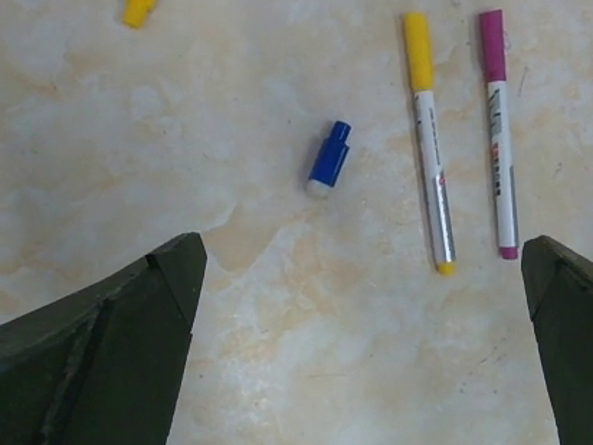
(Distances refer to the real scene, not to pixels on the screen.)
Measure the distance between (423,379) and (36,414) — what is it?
25.5cm

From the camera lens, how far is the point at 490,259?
1.020 feet

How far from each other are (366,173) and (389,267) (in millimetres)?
52

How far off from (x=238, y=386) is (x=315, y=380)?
1.54 inches

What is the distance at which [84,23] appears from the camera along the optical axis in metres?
0.267

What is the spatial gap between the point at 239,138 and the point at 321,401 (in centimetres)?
14.0

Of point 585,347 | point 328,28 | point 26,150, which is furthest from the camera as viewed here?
point 328,28

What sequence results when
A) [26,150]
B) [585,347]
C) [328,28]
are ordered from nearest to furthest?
1. [585,347]
2. [26,150]
3. [328,28]

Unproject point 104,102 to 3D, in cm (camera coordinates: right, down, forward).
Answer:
(-8.9, -5.6, 27.1)

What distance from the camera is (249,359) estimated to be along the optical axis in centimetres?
28.9

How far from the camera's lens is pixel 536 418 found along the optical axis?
321mm

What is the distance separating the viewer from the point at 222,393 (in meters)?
0.288

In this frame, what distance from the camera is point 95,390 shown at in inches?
3.85

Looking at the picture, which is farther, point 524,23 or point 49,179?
point 524,23

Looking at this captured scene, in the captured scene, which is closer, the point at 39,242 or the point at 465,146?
the point at 39,242

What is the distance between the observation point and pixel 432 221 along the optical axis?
11.73 inches

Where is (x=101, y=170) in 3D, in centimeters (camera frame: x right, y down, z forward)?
(-9.0, -2.5, 27.2)

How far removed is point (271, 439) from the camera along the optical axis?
29.4 centimetres

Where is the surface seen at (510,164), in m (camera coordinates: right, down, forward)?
(0.119, -0.032, 0.300)

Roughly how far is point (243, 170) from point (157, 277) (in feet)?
0.546

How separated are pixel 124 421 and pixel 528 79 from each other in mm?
287

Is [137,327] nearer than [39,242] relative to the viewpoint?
Yes

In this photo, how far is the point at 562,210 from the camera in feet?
1.042
